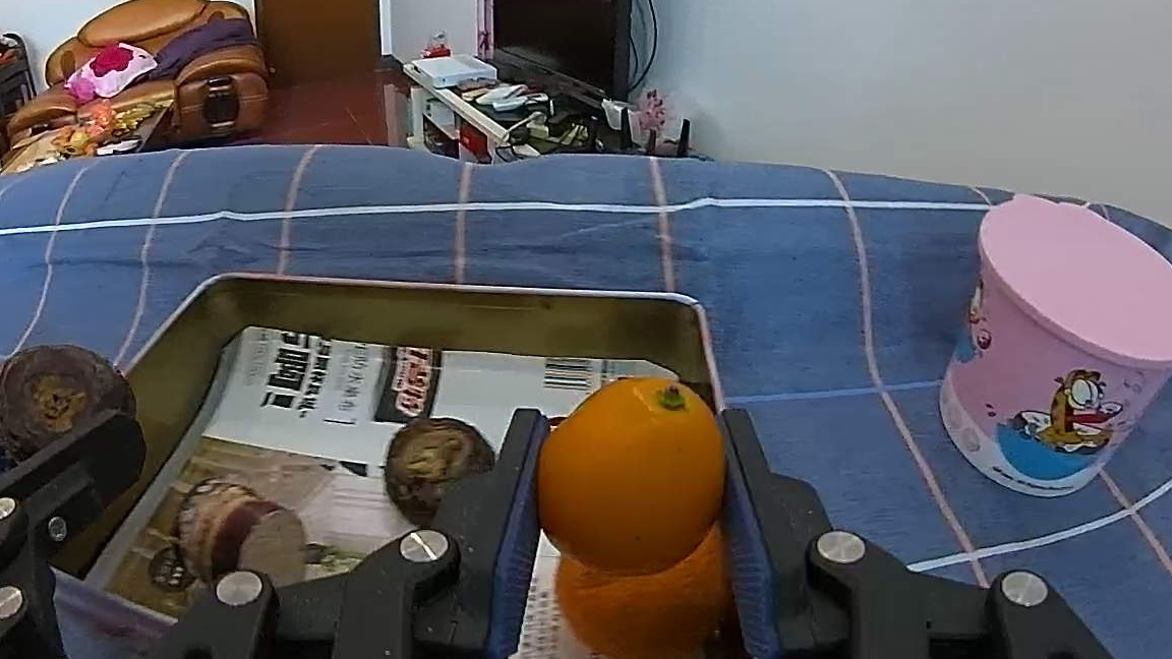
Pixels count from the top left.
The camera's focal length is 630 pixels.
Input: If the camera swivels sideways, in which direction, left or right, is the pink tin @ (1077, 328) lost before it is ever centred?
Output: left
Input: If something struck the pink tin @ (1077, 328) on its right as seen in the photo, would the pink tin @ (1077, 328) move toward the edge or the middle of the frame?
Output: the middle
